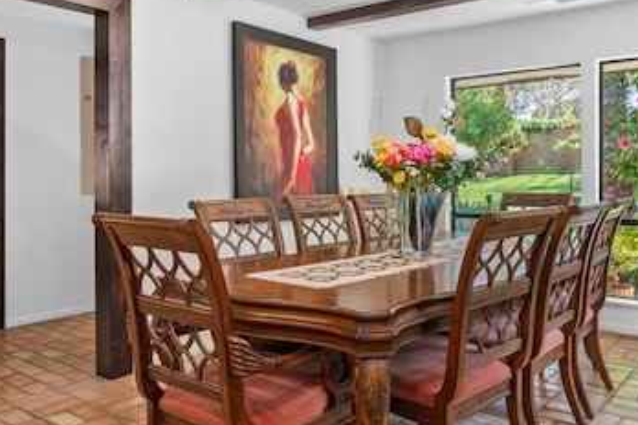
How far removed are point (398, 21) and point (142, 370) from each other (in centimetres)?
393

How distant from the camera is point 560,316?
97.6 inches

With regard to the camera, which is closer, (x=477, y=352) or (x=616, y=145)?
(x=477, y=352)

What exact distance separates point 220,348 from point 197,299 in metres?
0.23

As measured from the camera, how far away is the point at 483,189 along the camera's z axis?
523 centimetres

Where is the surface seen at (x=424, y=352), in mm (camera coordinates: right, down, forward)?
(401, 527, 2237)

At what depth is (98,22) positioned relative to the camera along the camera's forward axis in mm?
3694

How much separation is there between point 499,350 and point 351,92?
3.73 metres

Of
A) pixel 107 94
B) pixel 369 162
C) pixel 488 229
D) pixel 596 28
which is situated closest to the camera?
pixel 488 229

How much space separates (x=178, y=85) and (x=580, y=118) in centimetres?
297

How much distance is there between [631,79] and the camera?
4328 mm

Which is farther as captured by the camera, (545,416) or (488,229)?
(545,416)

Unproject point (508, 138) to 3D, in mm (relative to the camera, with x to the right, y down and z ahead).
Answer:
(1623, -631, 5019)

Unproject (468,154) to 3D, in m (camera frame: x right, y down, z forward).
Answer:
(0.65, -0.25, 2.58)

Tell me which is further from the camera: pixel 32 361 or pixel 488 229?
pixel 32 361

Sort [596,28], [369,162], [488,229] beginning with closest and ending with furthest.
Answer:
[488,229] → [369,162] → [596,28]

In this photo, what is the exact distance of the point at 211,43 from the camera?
420cm

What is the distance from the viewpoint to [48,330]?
476 cm

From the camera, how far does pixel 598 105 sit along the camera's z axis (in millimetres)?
4442

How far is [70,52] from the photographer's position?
535 cm

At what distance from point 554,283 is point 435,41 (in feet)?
11.9

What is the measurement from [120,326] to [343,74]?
9.50 ft

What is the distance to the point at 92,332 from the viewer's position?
466 centimetres
